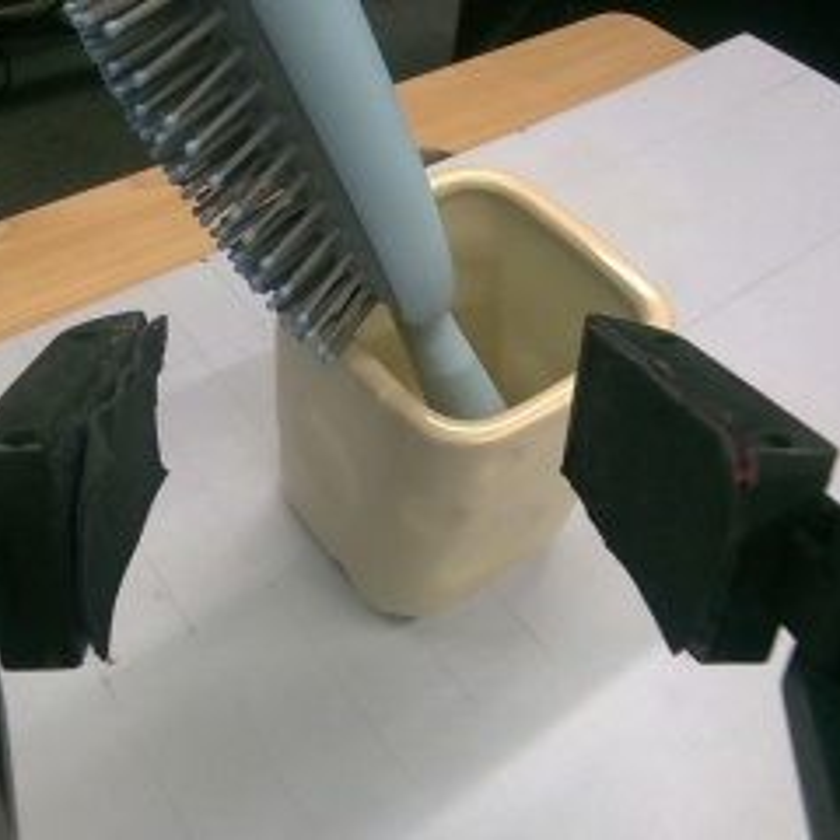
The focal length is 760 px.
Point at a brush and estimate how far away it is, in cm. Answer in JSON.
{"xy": [250, 82], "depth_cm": 12.3}
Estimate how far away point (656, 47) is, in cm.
51.6
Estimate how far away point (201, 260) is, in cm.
34.7
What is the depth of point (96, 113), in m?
1.591
